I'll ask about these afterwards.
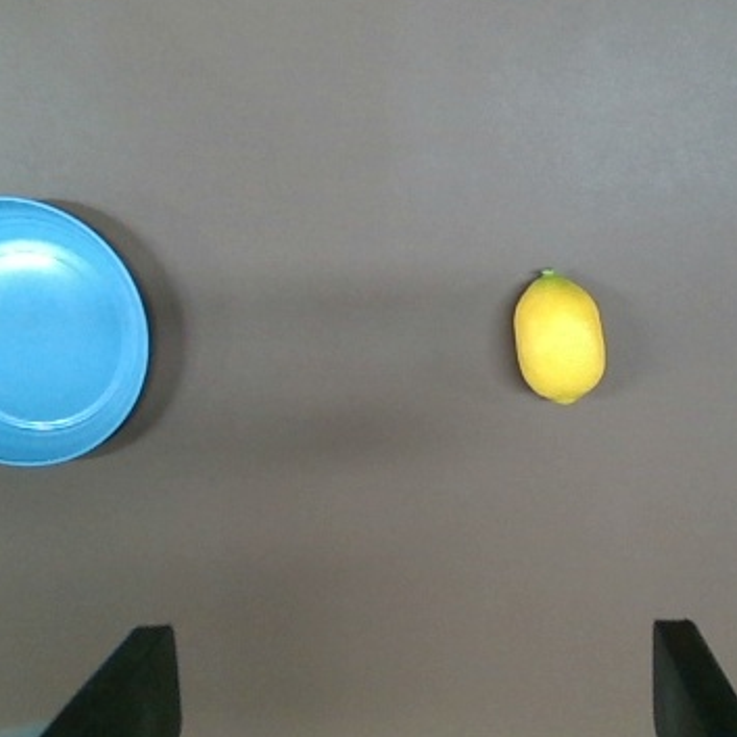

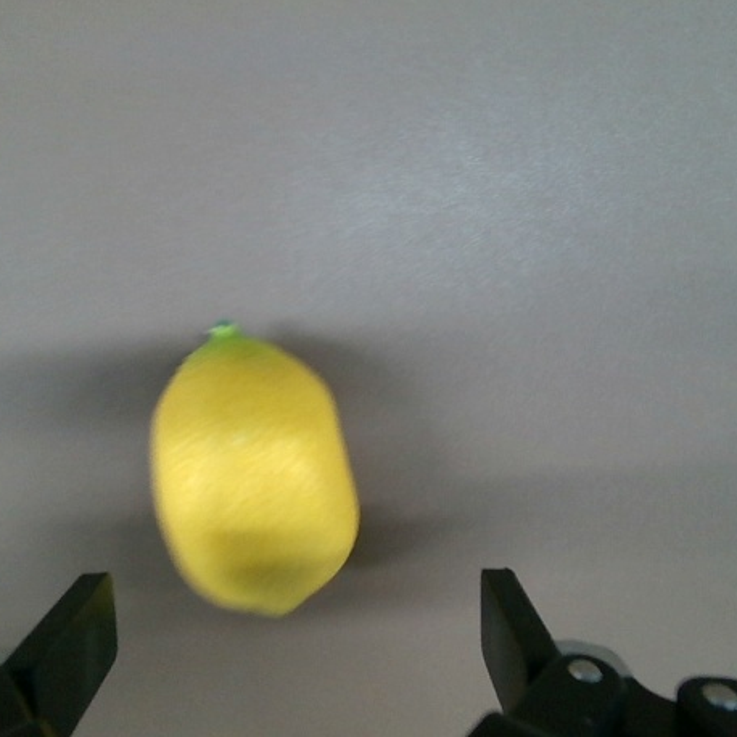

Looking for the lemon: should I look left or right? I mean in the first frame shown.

Right

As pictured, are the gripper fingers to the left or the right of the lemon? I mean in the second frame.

Right

